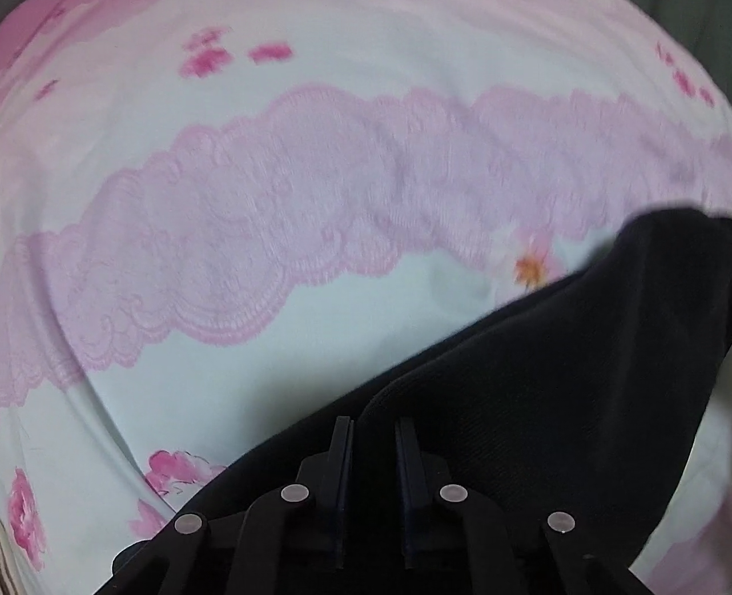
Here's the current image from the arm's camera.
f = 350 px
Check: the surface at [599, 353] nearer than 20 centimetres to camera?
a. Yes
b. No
a
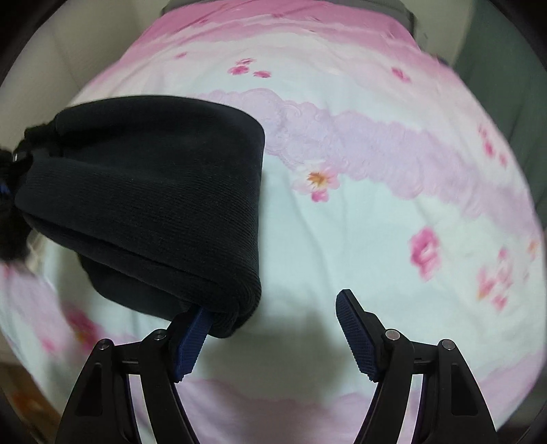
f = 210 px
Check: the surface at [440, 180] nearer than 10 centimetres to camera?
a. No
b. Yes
a
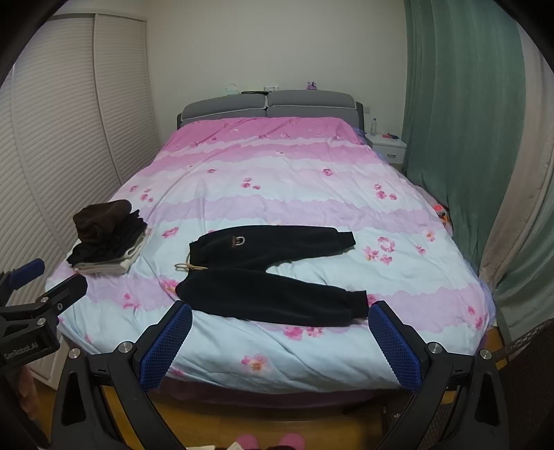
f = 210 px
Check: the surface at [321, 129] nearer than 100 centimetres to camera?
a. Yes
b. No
b
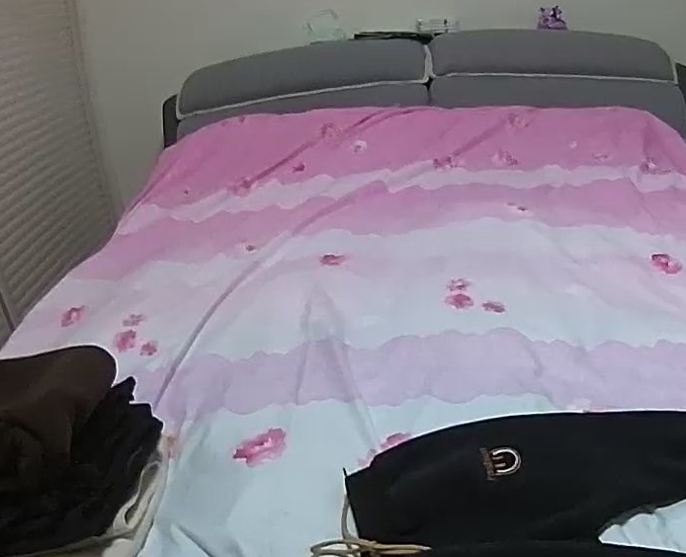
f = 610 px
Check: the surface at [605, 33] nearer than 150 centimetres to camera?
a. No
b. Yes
a
